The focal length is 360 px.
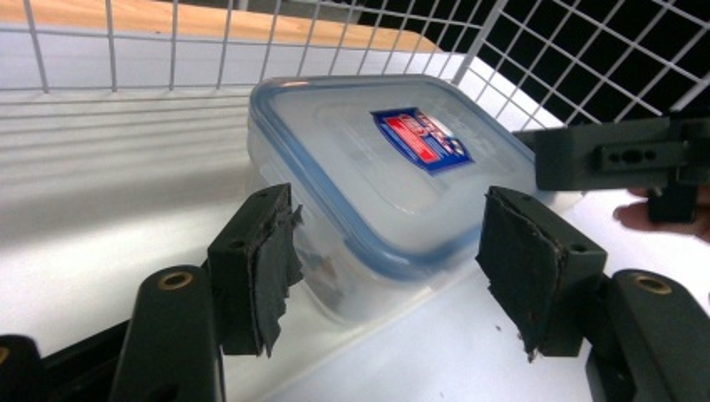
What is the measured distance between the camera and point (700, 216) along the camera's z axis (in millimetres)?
166

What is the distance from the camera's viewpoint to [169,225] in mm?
139

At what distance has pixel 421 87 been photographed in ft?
0.596

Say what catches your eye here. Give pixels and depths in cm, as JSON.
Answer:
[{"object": "blue-and-red label", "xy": [419, 138], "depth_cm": 14.4}, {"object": "container lid", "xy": [352, 159], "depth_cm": 12.2}]

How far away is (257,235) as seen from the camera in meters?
0.072

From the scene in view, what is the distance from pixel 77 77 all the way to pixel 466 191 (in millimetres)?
187

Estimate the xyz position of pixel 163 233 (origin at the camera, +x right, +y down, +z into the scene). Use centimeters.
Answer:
(-7.2, 1.2, 13.5)

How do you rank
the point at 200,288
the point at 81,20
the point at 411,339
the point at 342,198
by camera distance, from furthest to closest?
the point at 81,20 > the point at 411,339 > the point at 342,198 > the point at 200,288

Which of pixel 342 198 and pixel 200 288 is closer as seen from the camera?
pixel 200 288

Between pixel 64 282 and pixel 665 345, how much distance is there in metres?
0.147

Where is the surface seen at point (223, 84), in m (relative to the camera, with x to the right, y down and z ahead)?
(-0.078, -0.069, 0.214)

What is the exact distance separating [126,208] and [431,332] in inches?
5.40

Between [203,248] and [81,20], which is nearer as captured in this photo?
[203,248]

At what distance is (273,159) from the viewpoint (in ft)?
0.397

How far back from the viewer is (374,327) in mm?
156

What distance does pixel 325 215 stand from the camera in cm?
10.7

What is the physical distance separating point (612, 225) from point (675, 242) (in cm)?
7.7

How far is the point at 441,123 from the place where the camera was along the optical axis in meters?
0.161
